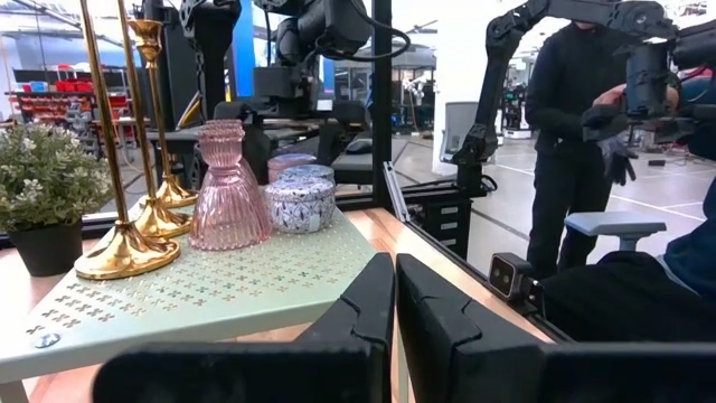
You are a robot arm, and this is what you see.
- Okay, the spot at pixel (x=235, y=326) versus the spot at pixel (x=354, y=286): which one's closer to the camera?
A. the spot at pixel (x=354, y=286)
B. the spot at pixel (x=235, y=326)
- A.
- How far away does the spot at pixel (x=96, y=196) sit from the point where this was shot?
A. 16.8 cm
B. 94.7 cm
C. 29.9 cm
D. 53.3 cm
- D.
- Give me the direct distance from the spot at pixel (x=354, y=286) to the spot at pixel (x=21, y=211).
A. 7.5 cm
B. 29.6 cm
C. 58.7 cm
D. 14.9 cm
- C.
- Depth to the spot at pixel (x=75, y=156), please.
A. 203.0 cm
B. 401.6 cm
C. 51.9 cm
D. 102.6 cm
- C.
